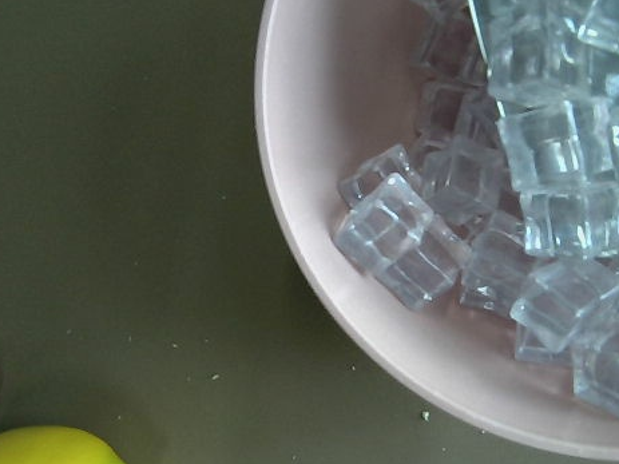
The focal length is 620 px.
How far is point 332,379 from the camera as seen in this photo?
0.279 meters

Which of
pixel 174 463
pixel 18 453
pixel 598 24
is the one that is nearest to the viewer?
pixel 598 24

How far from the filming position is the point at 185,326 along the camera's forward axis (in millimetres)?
295

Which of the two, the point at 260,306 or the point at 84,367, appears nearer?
the point at 260,306

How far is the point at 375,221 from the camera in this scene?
0.662ft

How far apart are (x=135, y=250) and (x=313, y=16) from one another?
0.505 ft

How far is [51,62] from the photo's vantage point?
30.7 centimetres

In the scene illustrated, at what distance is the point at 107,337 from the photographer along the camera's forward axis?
0.305m

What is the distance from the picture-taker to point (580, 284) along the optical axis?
175 mm

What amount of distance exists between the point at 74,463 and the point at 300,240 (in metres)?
0.162

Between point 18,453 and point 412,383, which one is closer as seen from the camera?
point 412,383

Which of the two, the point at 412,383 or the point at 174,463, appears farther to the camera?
the point at 174,463

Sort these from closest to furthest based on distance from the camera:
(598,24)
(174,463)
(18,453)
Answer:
1. (598,24)
2. (18,453)
3. (174,463)

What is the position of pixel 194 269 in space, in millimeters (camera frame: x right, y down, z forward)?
(-54, 18, 293)

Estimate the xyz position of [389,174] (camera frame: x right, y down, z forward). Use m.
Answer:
(0.028, -0.020, 0.216)

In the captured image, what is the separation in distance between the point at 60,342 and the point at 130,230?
6.8cm

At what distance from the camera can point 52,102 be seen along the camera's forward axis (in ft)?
1.010

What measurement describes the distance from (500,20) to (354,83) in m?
0.065

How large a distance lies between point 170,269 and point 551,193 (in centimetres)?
18.4

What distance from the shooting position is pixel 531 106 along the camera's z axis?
0.566ft

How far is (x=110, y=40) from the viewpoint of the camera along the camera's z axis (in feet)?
0.982

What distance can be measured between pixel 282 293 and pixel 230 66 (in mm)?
106

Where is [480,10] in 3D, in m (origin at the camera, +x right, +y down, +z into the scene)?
(0.049, -0.063, 0.176)
